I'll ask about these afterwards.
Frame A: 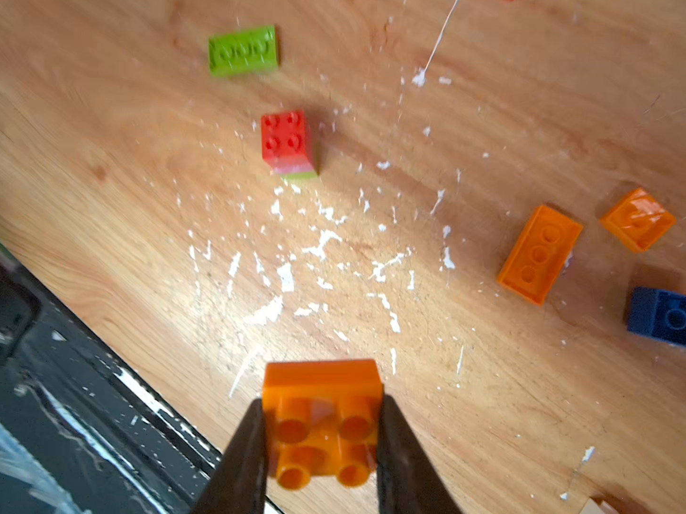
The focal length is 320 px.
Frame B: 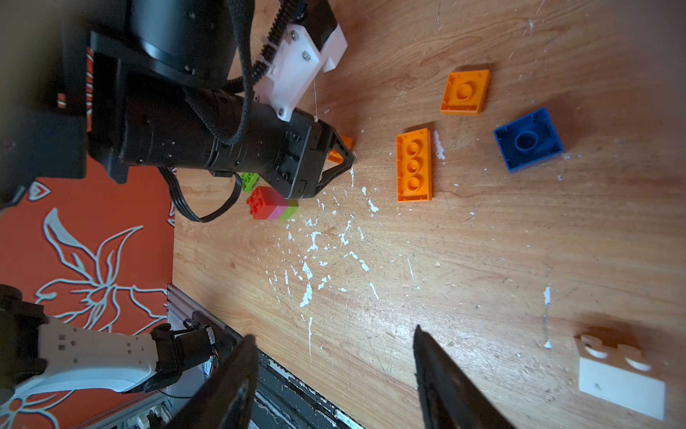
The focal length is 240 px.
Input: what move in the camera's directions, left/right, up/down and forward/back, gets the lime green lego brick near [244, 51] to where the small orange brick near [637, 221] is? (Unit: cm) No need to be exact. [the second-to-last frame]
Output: Right by 30 centimeters; down by 15 centimeters; back by 6 centimeters
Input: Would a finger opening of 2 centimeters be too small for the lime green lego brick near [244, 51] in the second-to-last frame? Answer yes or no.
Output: Yes
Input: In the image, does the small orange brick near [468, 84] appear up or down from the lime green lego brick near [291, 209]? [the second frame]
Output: Up
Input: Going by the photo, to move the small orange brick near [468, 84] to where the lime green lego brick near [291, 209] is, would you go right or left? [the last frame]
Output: Left
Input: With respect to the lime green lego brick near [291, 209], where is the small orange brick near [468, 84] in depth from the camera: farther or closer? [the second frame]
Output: Closer
